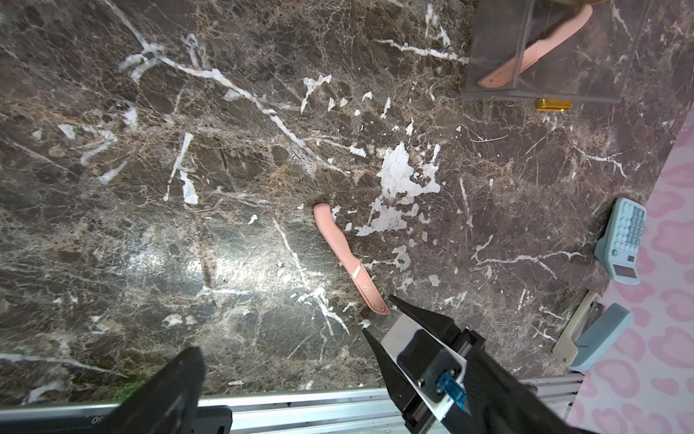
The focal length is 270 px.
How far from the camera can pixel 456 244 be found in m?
0.377

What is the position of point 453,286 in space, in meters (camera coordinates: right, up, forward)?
(0.151, -0.094, 0.397)

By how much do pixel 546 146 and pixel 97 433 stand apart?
512 mm

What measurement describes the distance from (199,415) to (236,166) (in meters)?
0.239

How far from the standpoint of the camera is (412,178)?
1.036 ft

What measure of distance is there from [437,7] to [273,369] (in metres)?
0.402

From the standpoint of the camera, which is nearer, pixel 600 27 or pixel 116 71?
pixel 116 71

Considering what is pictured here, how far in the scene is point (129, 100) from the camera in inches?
7.35

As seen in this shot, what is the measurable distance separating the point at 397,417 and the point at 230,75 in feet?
1.551

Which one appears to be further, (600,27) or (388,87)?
(600,27)

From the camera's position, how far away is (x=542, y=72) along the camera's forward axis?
363mm

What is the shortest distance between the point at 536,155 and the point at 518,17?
0.714 feet

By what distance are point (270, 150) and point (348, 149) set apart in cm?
7.9

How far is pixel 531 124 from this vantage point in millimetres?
379

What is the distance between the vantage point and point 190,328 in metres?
0.248

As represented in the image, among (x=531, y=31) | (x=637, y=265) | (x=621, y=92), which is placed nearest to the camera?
(x=531, y=31)

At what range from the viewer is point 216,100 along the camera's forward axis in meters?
0.210

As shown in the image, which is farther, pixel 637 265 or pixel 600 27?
pixel 637 265

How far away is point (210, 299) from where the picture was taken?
0.818 ft

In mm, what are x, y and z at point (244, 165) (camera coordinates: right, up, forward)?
(-92, 43, 232)

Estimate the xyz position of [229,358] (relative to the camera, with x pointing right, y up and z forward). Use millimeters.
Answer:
(-123, -137, 273)

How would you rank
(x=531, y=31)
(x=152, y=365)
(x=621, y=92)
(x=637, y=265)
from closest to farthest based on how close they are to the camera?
(x=152, y=365) < (x=531, y=31) < (x=621, y=92) < (x=637, y=265)

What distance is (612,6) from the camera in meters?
0.388
